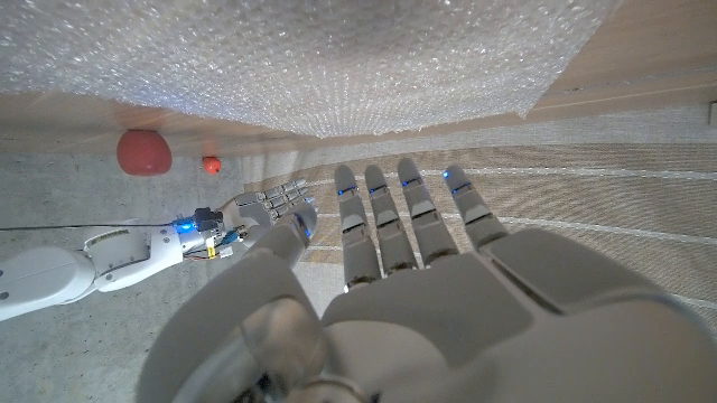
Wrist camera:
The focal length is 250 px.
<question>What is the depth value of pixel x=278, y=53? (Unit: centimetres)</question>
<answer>Depth: 18.0 cm.</answer>
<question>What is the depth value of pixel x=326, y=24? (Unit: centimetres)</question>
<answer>Depth: 15.0 cm.</answer>
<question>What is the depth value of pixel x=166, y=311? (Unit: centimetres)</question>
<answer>Depth: 87.4 cm.</answer>
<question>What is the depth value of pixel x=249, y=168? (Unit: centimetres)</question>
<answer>Depth: 103.4 cm.</answer>
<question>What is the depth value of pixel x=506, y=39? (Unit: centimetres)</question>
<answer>Depth: 17.5 cm.</answer>
